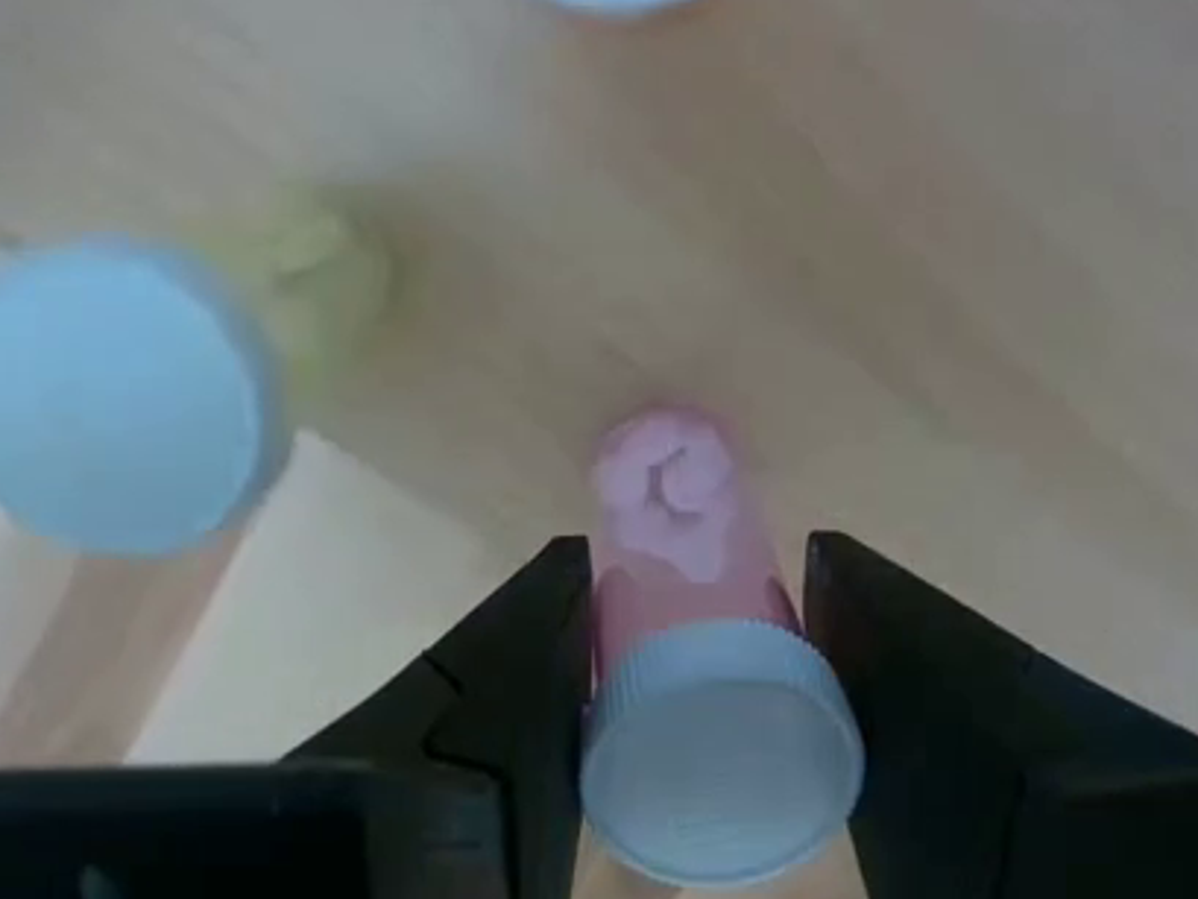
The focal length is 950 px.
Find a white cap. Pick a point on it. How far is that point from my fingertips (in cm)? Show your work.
Where the fingertips would meet: at (694, 582), depth ≈ 11.0 cm
White cap: at (724, 748), depth ≈ 8.0 cm
Ahead = object depth - fingertip depth = 8.0 - 11.0 = -3.0 cm
Right of the fingertips ≈ 0.0 cm
Down from the fingertips ≈ 0.9 cm
Straight-line distance = √(ahead² + right² + down²) = √((-3.0)² + 0.0² + 0.9²) = 3.1 cm
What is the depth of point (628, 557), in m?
0.100
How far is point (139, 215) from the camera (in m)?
0.126
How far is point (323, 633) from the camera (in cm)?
20.3
